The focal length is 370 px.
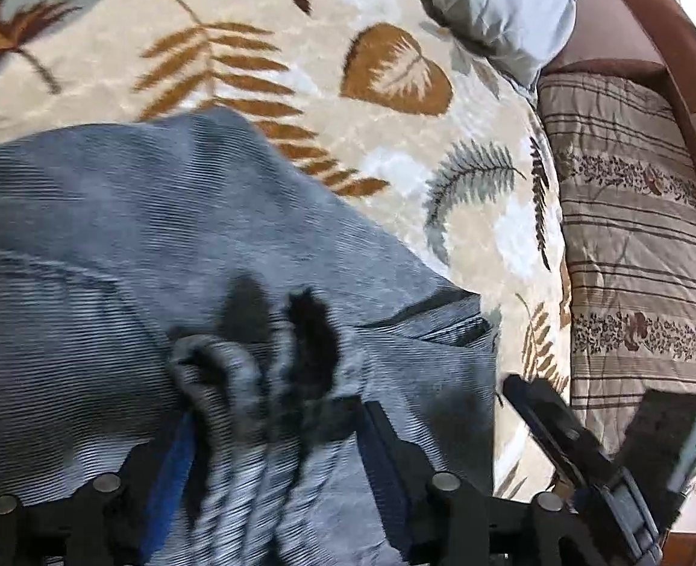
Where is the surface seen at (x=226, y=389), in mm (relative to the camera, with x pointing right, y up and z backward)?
(-40, -35, -115)

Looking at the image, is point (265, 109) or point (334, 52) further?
point (334, 52)

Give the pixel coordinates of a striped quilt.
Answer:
(639, 222)

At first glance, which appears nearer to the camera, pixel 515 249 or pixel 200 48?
pixel 200 48

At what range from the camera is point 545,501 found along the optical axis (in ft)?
0.230

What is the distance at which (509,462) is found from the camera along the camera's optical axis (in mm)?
305

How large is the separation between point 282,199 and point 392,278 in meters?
0.076

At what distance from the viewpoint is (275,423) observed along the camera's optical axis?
12.3cm

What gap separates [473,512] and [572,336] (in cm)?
49.1

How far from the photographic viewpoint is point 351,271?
0.179 m

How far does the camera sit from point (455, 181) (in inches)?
12.10

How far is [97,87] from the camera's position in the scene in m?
0.127

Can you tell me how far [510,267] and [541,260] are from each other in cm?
10.0

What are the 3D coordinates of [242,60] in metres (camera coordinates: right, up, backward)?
(-0.056, 0.134, -0.186)

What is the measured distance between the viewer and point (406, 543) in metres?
0.067

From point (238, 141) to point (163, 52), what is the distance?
0.083 metres

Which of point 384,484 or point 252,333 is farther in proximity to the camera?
point 252,333

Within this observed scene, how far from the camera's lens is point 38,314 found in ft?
0.282
